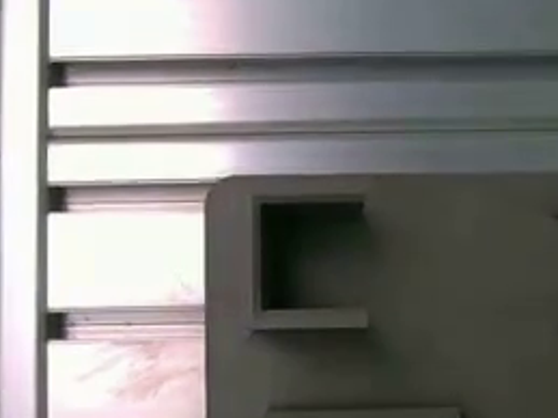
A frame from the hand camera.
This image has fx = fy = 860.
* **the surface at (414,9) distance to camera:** 0.28 m
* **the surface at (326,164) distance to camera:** 0.27 m
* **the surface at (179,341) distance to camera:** 0.27 m
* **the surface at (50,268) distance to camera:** 0.27 m
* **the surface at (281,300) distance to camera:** 0.26 m
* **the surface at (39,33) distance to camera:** 0.28 m
